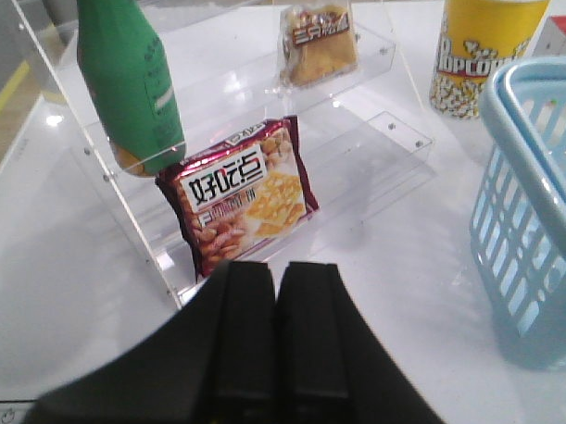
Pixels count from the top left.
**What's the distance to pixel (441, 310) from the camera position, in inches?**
17.0 in

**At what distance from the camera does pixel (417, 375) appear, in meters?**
0.394 m

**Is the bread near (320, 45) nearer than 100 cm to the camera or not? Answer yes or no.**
Yes

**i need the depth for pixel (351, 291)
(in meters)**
0.446 m

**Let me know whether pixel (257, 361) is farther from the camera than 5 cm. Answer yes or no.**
Yes

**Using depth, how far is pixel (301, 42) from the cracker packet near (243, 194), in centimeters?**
16.4 cm

